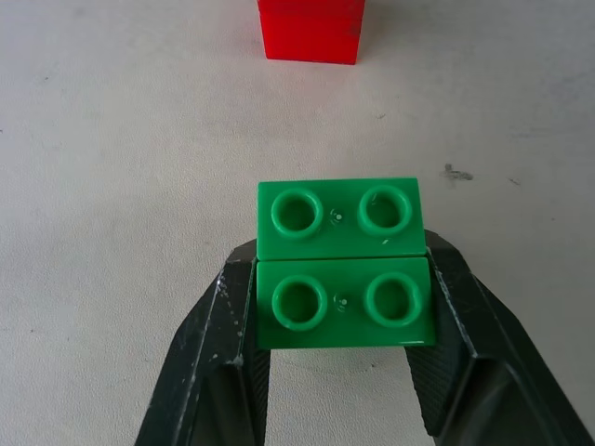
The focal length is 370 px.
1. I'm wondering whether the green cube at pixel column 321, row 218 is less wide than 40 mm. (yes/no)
yes
